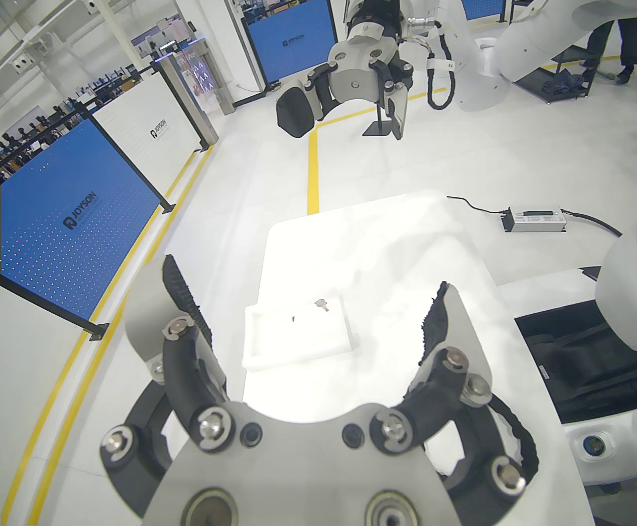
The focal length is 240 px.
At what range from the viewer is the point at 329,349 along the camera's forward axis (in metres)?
0.528

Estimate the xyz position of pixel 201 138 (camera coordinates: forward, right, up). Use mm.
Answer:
(3528, -1557, 1941)

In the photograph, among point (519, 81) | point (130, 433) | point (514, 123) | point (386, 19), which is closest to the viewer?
point (130, 433)

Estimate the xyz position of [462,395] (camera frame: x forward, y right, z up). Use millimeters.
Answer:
(74, 50, -41)

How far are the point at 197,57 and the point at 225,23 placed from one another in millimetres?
676

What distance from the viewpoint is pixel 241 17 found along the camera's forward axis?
3683 millimetres

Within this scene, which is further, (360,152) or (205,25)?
(205,25)

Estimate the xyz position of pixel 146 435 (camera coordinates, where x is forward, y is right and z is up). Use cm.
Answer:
(6.8, -4.8, -5.0)

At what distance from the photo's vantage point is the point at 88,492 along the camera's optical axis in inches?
42.87

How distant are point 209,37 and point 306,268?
4.996 meters

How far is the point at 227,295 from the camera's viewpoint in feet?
5.399

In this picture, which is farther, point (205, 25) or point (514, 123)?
point (205, 25)

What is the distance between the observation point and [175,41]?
11.806 ft

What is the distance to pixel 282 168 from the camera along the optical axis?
98.27 inches

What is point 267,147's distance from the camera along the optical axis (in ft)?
9.645

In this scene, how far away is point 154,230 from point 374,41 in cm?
287.7

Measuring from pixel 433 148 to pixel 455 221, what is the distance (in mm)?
1678

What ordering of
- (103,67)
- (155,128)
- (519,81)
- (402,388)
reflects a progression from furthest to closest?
(103,67), (155,128), (519,81), (402,388)

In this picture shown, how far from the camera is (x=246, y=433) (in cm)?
6.1

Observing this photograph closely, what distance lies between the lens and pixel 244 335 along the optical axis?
1405mm

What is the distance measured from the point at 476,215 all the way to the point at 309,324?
1391 mm

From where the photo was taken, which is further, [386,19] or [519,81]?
[519,81]

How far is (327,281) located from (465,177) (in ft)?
5.187
